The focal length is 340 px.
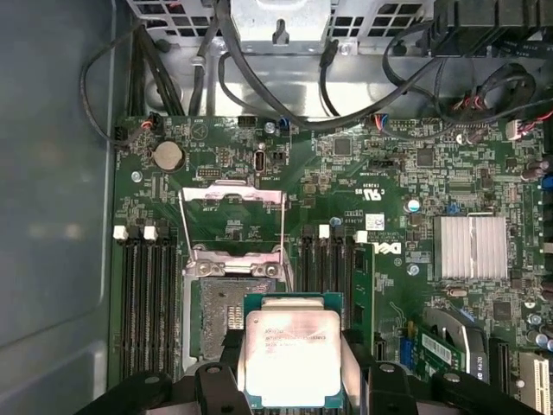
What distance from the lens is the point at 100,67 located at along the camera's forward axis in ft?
0.74

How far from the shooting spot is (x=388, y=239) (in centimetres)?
23.8

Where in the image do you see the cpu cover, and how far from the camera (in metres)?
(232, 193), 0.240 metres

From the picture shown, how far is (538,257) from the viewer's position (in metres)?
0.23

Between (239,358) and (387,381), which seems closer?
(387,381)

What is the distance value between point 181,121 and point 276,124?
0.07 meters

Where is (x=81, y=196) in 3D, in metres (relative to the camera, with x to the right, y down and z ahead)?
(-0.118, -0.009, 0.209)

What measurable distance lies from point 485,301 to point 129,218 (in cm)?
25.5

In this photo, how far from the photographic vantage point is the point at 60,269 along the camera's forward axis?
0.19m

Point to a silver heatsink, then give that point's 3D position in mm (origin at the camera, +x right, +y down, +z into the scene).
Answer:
(471, 246), at (130, 23, 224)

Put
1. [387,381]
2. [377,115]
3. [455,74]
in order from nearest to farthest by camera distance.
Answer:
[387,381]
[377,115]
[455,74]

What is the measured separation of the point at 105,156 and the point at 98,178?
1.9cm

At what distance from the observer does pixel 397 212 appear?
239mm

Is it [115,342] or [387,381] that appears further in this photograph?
[115,342]

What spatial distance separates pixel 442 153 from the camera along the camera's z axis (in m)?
0.24

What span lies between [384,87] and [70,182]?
0.735ft

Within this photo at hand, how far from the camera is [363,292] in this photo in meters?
0.21

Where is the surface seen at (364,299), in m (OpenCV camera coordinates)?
(0.055, 0.054, 0.212)

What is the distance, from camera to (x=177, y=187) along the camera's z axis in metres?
0.24
